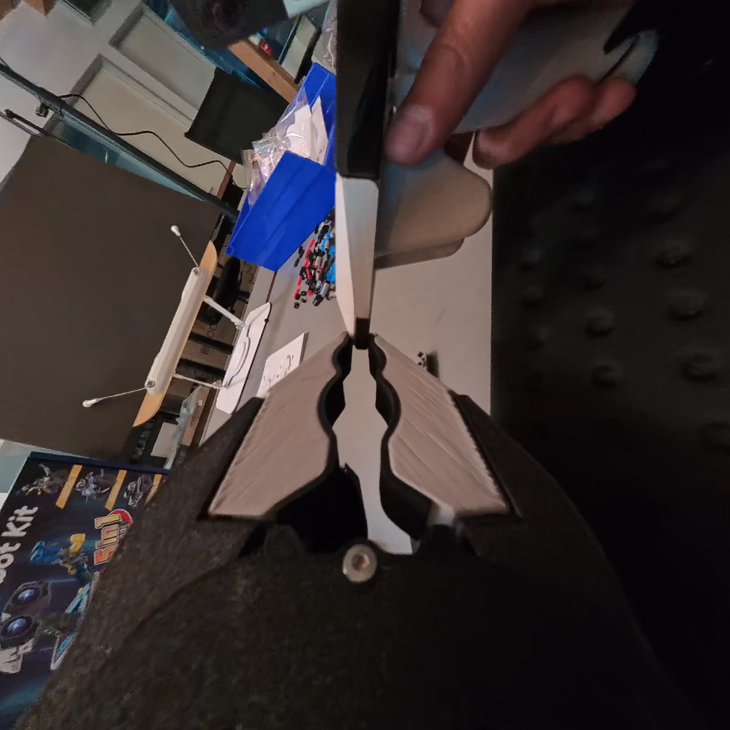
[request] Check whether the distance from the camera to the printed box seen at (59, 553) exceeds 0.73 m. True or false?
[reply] false
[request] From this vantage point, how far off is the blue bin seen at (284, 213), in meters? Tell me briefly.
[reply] The depth is 0.500 m.
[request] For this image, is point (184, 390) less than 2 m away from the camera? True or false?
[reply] false
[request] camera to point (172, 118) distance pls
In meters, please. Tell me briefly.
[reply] Approximately 3.975 m.
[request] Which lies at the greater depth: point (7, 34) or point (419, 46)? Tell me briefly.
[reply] Point (7, 34) is more distant.
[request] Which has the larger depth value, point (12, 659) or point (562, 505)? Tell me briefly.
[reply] Point (12, 659) is further.
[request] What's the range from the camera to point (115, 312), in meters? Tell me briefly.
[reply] Estimated at 0.471 m.
